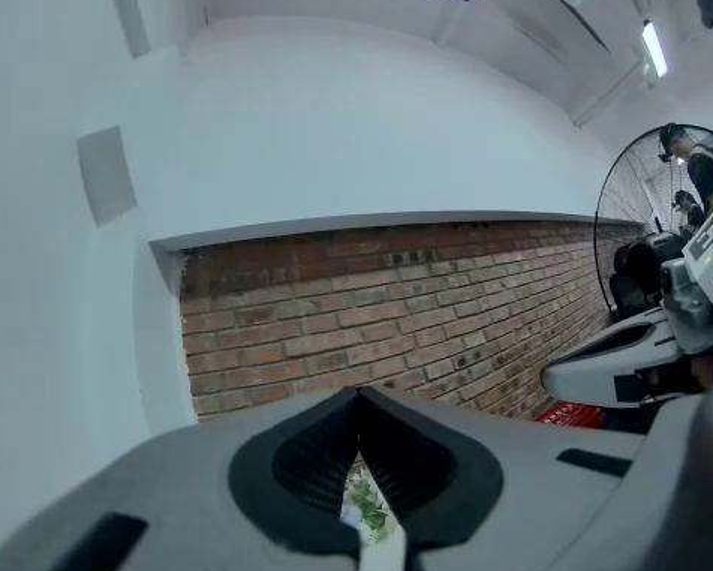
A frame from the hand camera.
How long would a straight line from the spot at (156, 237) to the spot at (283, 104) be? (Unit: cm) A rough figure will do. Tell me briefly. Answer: I get 63 cm.
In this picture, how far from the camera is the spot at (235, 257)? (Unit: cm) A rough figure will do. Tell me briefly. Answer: It's about 67 cm away.
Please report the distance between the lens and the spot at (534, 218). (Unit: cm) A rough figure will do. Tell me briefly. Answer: 97 cm.
